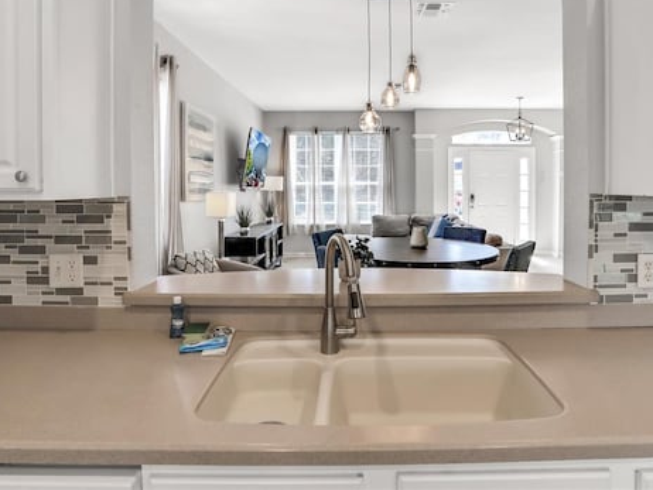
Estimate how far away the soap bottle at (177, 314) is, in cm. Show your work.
Edges: (178, 295), (176, 338)
Actual size: about 13.0 cm
Apparent size = sqrt((178 - 176)^2 + (338 - 295)^2) = 43 px
Focal length: about 470 px
Distance = focal length * actual size / apparent size = 470 * 13.0 / 43 = 142.1 cm
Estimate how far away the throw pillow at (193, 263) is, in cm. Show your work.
Edges: (167, 265), (217, 261)
Actual size: about 38.2 cm
Apparent size = sqrt((217 - 167)^2 + (265 - 261)^2) = 50 px
Distance = focal length * actual size / apparent size = 470 * 38.2 / 50 = 359.1 cm
